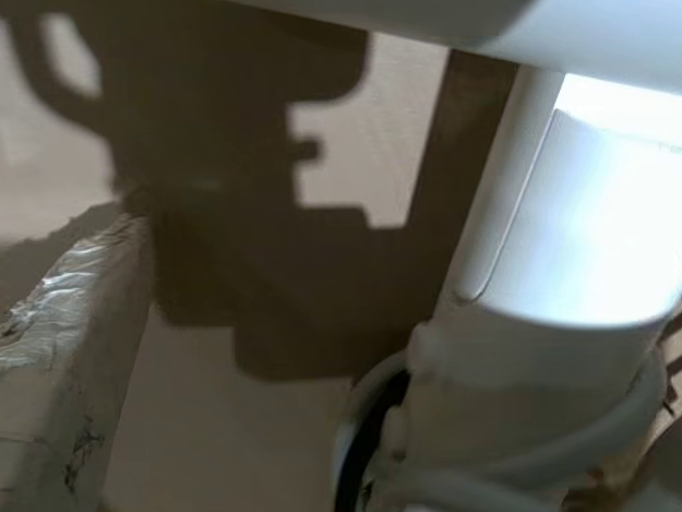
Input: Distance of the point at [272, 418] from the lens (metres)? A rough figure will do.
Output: 0.16 m
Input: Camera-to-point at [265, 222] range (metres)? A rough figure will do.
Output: 0.14 m
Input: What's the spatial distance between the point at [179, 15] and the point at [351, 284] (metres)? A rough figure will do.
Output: 0.06 m
